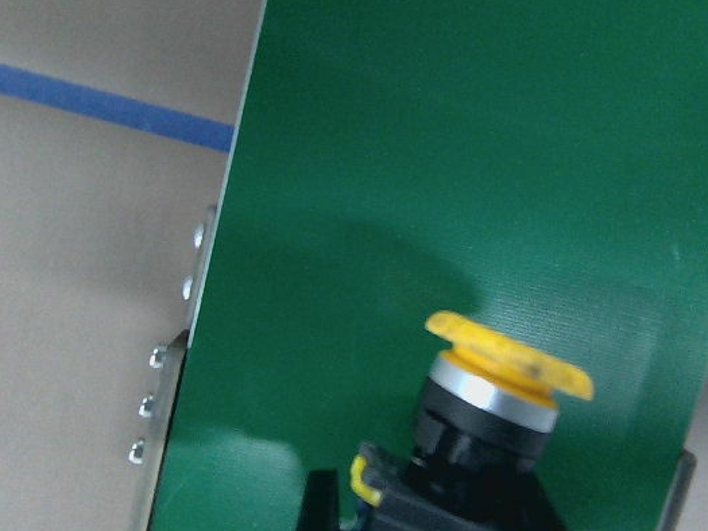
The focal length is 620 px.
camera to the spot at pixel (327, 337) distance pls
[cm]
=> About 17.3 cm.
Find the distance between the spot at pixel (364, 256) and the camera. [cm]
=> About 17.0 cm.
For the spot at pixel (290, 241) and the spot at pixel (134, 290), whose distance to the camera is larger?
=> The spot at pixel (134, 290).
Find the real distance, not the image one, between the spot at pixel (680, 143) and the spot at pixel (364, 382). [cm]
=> About 11.1 cm.
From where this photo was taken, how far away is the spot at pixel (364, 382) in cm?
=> About 17.5 cm.
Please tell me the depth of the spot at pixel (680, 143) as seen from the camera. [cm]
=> About 17.1 cm.
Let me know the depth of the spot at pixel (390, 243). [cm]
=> About 17.0 cm.
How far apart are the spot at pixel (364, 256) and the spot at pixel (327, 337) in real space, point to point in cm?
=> About 2.5 cm.
